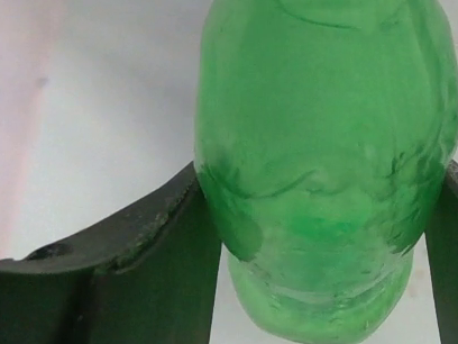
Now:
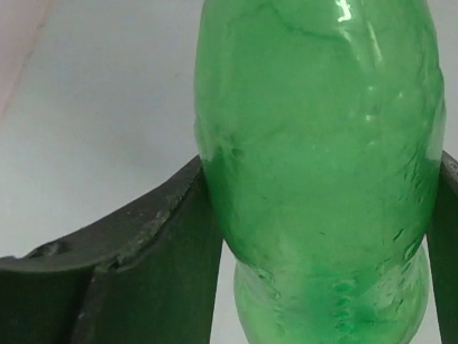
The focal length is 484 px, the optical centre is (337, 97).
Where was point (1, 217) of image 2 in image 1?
[63, 135]
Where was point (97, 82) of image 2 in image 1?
[125, 1]
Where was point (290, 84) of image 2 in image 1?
moved
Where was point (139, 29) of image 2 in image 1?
out of view
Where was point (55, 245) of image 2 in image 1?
on the gripper
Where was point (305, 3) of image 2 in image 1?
moved
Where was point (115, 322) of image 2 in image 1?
on the gripper
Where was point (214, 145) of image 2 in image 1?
moved
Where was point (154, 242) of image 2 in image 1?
on the gripper
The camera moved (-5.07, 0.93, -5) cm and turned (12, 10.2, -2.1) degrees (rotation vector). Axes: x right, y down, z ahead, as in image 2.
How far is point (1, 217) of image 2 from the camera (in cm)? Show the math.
Match in image 1: (63, 135)
Lens distortion: too large to triangulate
Depth by eye ≈ 54.4 cm
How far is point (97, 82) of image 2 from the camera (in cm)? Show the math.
Match in image 1: (125, 1)
Lens distortion: small
Without the rotation = (125, 1) rotated by (-12, -10.2, 2.1) degrees = (21, 90)
Disparity in x = 21 − 97 = -76 px
Pixels from centre = 21 − 337 = -316 px
Depth = (focal length × move right − pixels from centre × move ahead) ÷ disparity = (484 × (-5.07) − (-316) × (-5)) ÷ (-76) = (-2453.88 − 1580) ÷ (-76) = -4033.88 ÷ (-76) = 53.1 cm
